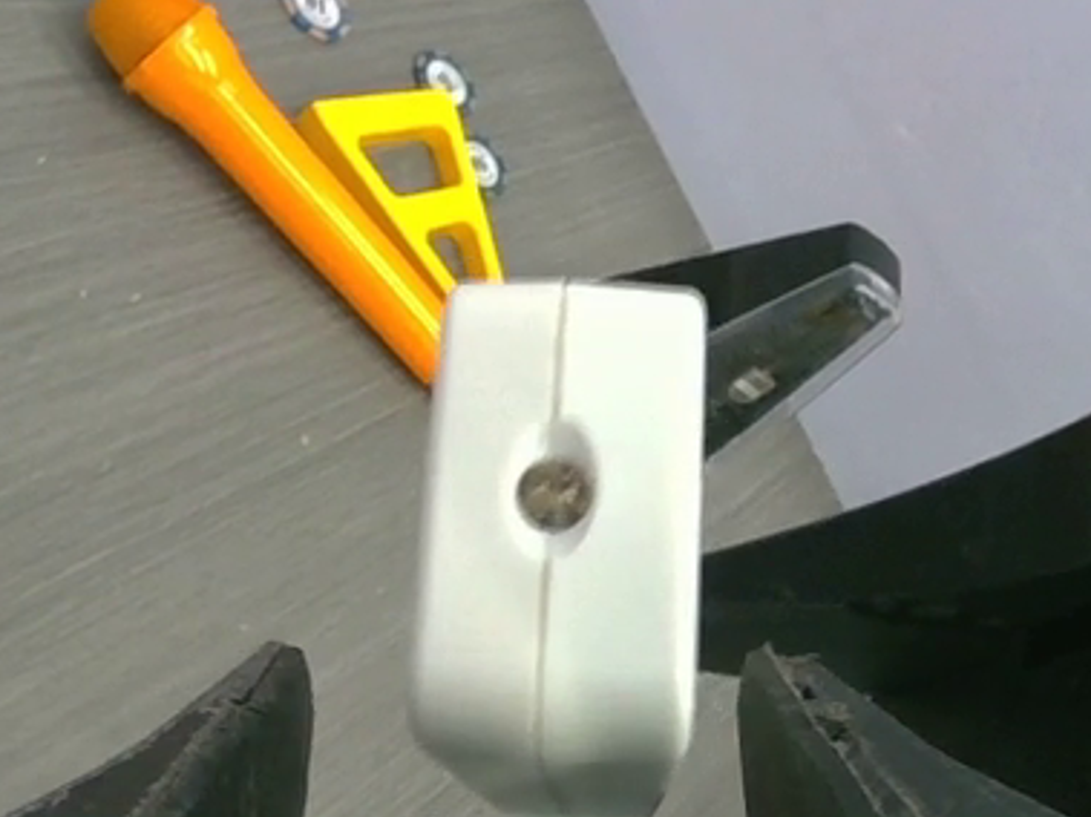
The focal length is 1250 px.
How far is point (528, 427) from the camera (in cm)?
13.3
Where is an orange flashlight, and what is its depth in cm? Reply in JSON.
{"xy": [165, 41], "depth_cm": 50.1}
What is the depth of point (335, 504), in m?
0.544
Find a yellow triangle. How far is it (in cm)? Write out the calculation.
Pixel: (358, 125)
Endpoints: (357, 95), (500, 261)
Size in the image = √((500 − 357)² + (261 − 95)²) = 219 px
True size ≈ 10.6 cm
Depth = focal length × true size / size in the image = 1250 × 10.6 / 219 = 60.5 cm
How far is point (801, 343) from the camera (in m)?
0.543
